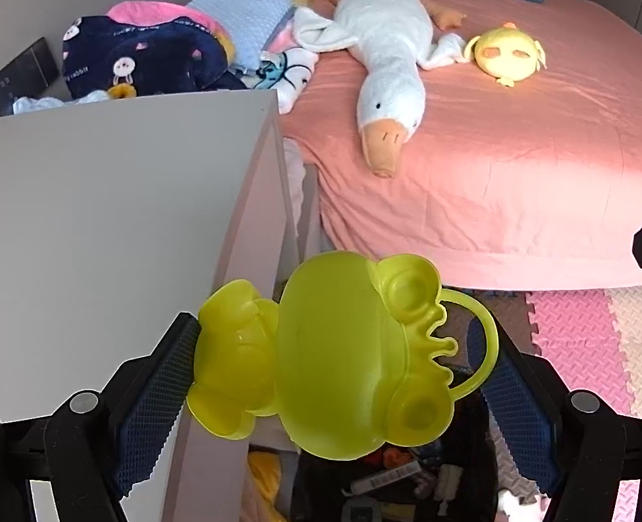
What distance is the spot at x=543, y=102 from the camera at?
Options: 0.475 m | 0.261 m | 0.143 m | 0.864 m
0.864 m

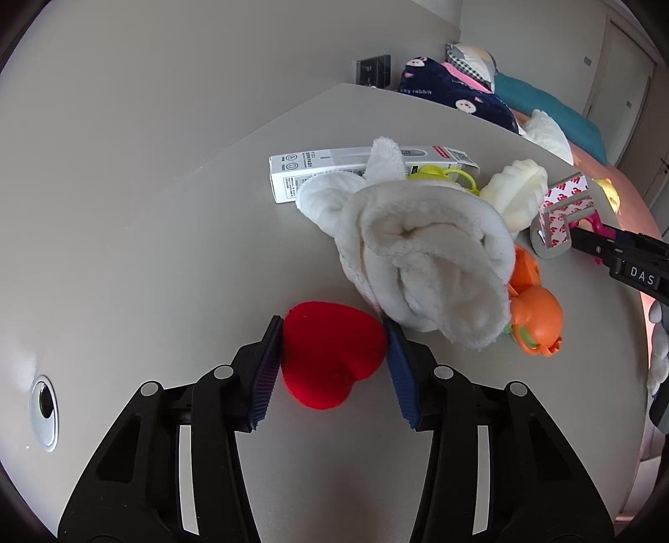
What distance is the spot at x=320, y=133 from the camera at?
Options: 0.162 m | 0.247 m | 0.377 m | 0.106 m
0.247 m

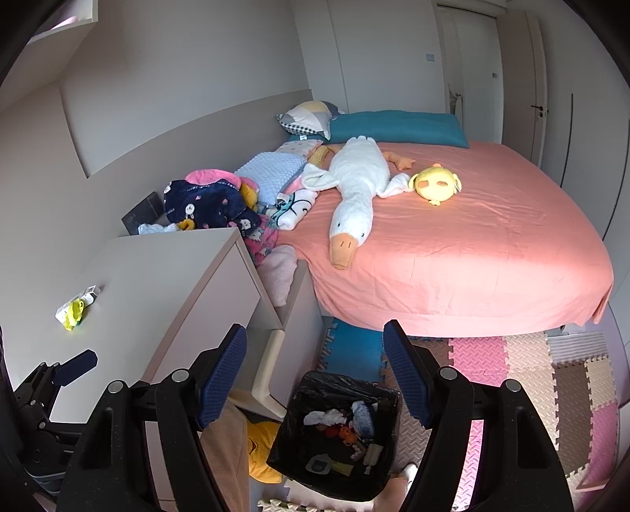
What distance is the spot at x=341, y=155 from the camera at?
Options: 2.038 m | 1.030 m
1.030 m

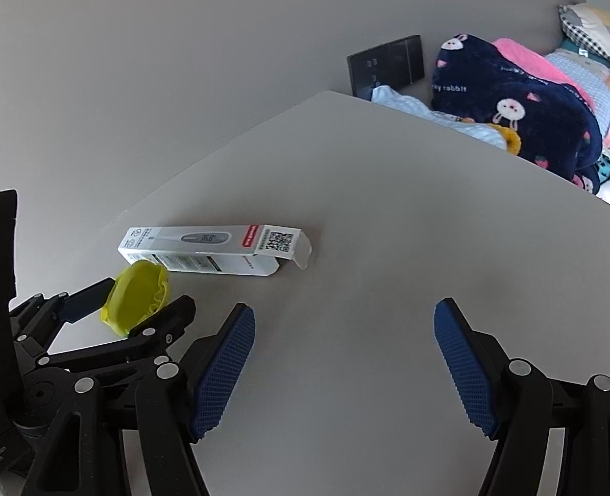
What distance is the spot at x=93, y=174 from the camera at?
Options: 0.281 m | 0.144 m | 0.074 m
0.281 m

